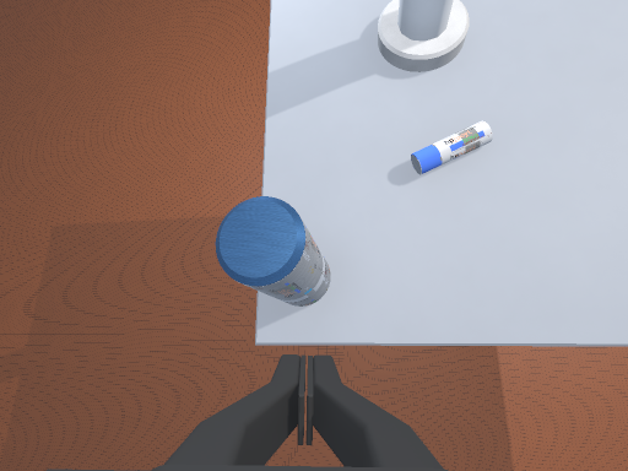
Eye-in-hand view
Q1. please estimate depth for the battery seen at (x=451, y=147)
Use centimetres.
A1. I'd say 31.6 centimetres.

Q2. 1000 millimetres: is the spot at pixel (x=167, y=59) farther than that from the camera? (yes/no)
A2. yes

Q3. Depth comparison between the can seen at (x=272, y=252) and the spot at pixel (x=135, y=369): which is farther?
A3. the spot at pixel (x=135, y=369)

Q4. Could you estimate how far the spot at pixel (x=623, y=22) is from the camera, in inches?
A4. Somewhere near 13.6 inches.

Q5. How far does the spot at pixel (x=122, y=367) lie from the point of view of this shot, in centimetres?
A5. Estimated at 128.4 centimetres.

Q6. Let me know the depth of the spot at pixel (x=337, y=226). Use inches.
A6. Close to 13.1 inches.

